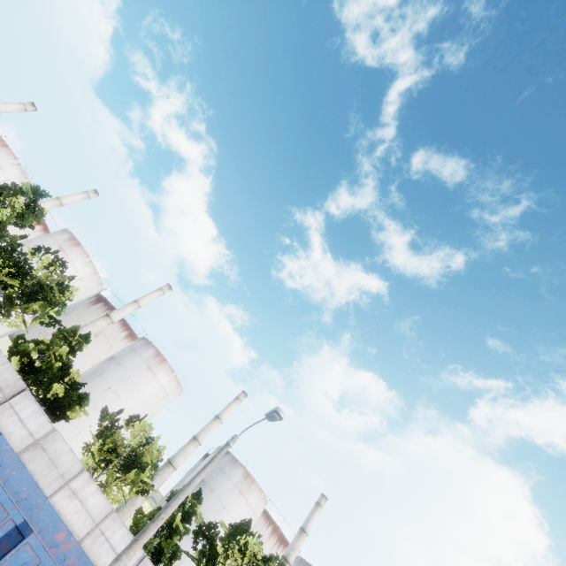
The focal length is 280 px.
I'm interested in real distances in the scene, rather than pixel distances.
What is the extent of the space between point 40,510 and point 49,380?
463 inches

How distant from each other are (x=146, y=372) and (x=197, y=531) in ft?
94.7

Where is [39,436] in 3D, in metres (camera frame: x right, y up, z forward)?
(-13.79, -8.68, 16.02)

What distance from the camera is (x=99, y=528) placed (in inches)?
623

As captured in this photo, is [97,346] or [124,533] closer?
[124,533]

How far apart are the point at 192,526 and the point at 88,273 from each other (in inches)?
1711

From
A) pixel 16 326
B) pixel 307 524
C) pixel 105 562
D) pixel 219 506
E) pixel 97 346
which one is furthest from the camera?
pixel 97 346

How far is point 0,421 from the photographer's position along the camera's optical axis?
15578 mm

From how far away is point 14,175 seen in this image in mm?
50312

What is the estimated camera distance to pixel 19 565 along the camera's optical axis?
381 inches

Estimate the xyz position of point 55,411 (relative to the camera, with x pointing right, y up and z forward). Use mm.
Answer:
(-16458, -9300, 20453)

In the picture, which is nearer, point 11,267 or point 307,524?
point 11,267

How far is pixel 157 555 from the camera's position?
65.4 ft

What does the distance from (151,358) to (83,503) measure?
33.2 m

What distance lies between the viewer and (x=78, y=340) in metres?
25.4

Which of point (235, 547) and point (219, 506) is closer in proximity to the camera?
point (235, 547)

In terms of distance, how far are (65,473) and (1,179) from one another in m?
57.1

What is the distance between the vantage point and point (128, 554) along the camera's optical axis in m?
8.97

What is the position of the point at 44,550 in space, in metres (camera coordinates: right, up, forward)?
(-8.47, -9.50, 10.05)

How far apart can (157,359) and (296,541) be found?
38264mm

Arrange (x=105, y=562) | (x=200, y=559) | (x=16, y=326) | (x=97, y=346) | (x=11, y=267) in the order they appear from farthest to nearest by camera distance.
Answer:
(x=97, y=346)
(x=200, y=559)
(x=16, y=326)
(x=11, y=267)
(x=105, y=562)

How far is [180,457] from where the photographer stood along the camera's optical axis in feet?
147

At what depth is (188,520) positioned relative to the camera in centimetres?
2153
